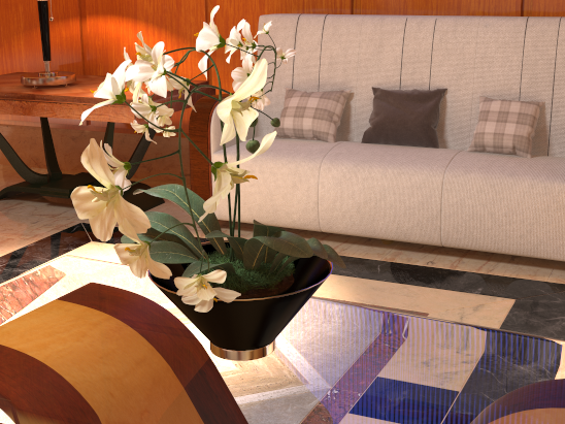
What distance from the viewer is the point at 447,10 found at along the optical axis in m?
4.16

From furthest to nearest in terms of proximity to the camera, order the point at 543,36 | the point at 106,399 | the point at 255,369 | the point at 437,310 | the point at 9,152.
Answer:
1. the point at 9,152
2. the point at 543,36
3. the point at 437,310
4. the point at 255,369
5. the point at 106,399

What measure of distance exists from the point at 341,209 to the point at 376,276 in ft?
1.31

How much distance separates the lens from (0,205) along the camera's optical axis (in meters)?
4.63

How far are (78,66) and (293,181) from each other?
72.4 inches

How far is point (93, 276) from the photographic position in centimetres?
210

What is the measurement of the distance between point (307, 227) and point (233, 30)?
2211mm

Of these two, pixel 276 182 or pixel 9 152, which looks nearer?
pixel 276 182

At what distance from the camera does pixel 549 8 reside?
13.0 ft

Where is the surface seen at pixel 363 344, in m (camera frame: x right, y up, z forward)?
(0.15, -0.25, 1.71)

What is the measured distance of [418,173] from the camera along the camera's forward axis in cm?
365

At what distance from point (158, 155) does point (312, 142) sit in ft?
4.42

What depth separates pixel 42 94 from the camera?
419 cm

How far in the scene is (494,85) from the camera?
12.6ft

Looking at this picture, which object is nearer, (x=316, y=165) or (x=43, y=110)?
(x=316, y=165)

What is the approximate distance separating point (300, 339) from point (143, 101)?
0.56 meters

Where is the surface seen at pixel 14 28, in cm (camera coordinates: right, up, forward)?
(-154, 106, 522)

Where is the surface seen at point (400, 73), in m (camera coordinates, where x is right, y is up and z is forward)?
(0.52, 0.61, 4.01)

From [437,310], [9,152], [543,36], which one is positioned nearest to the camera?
[437,310]

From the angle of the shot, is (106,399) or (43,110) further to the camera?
(43,110)

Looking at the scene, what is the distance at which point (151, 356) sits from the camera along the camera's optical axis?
5.50 ft

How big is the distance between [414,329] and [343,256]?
1991 millimetres

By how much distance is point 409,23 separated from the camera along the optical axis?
399cm
